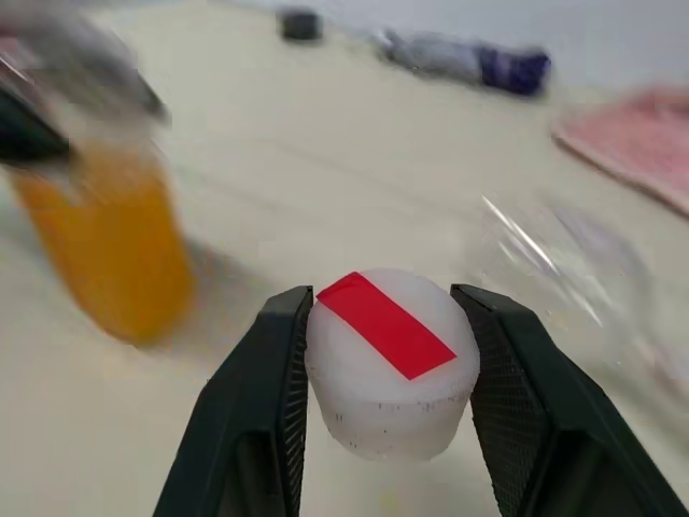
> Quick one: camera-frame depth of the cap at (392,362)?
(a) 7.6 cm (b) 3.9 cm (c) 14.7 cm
a
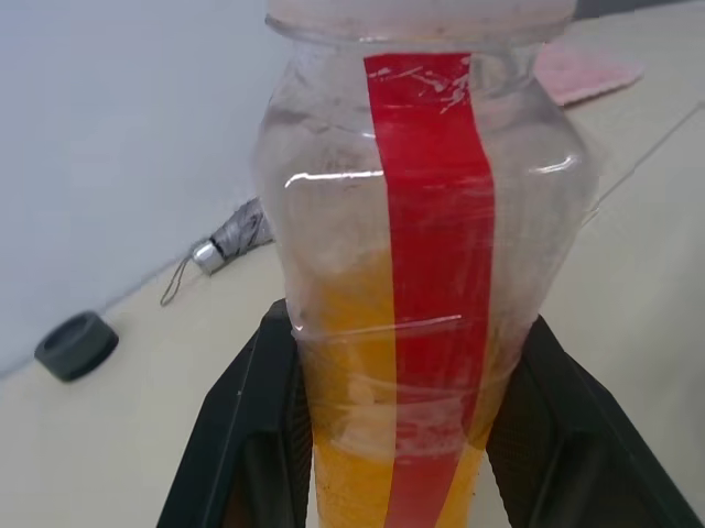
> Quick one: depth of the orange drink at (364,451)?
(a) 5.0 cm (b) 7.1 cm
b
